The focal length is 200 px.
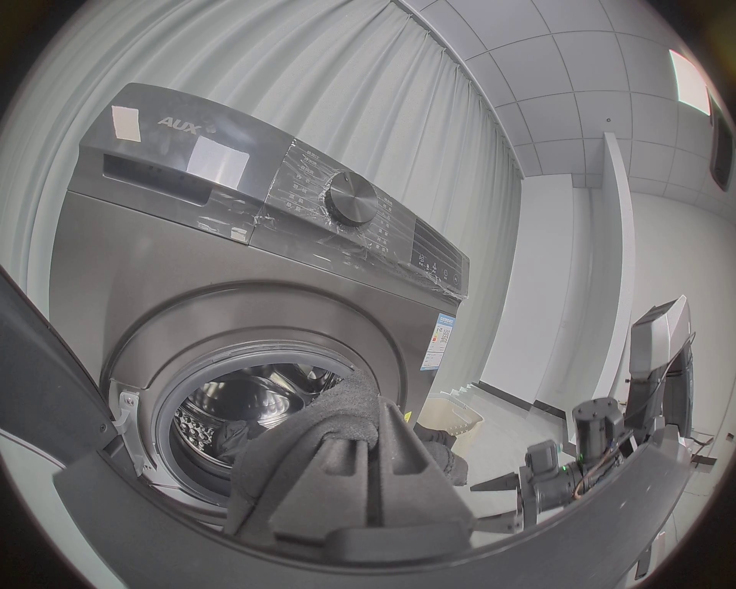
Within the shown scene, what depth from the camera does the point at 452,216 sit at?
1.19 meters

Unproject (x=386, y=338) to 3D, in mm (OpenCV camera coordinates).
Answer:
(28, 64, 285)

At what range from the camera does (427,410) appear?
83.2 centimetres

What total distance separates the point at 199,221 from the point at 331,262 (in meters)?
0.13

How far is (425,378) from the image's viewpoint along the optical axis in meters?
0.36

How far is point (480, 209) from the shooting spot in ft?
4.64

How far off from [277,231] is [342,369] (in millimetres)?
180

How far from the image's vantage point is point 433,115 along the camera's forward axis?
0.97m

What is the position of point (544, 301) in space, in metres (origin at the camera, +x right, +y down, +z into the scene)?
(1.956, 0.068, 1.752)

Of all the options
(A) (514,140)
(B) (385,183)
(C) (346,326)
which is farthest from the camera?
(A) (514,140)

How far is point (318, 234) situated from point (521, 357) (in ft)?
8.32

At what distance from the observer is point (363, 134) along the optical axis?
0.75 m

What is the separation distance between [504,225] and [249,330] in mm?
2347

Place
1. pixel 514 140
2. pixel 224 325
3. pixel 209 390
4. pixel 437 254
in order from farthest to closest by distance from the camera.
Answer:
1. pixel 514 140
2. pixel 209 390
3. pixel 437 254
4. pixel 224 325

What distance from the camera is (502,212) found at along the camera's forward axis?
1712 millimetres

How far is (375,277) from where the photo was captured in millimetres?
242

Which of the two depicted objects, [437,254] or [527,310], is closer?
[437,254]

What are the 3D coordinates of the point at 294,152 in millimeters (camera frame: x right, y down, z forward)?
(-72, -142, 164)

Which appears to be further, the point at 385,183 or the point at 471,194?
the point at 471,194

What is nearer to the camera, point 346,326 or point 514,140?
point 346,326

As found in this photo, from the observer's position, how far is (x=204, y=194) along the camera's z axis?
127 mm

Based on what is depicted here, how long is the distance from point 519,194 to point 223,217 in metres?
3.18

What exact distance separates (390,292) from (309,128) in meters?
0.78
